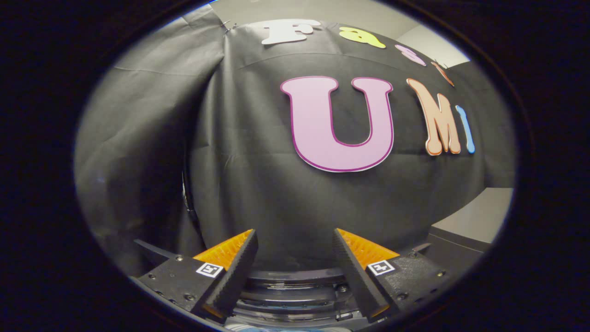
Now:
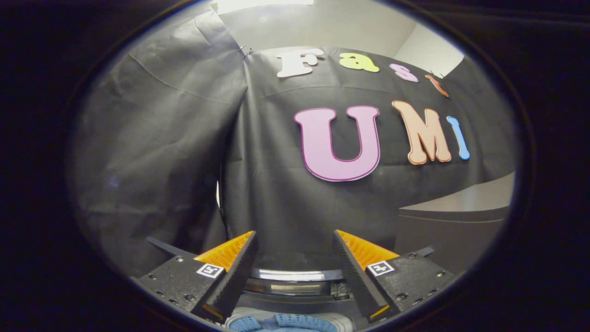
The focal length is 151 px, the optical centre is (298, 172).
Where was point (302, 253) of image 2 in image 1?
[293, 258]
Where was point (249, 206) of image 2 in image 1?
[223, 207]
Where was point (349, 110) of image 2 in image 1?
[355, 81]
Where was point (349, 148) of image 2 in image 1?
[355, 128]
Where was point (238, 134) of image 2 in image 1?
[204, 112]
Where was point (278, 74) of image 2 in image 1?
[263, 41]
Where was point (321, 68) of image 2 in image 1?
[318, 37]
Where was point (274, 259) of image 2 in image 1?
[262, 265]
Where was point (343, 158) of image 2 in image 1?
[347, 142]
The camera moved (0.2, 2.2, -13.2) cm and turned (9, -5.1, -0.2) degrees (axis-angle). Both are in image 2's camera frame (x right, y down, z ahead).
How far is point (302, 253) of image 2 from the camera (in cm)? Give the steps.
Same point in image 1: (293, 258)
Lens distortion: too large to triangulate
Depth by eye ≈ 46.5 cm
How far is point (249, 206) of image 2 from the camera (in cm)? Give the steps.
Same point in image 1: (223, 207)
Lens distortion: too large to triangulate
Depth by eye ≈ 46.2 cm
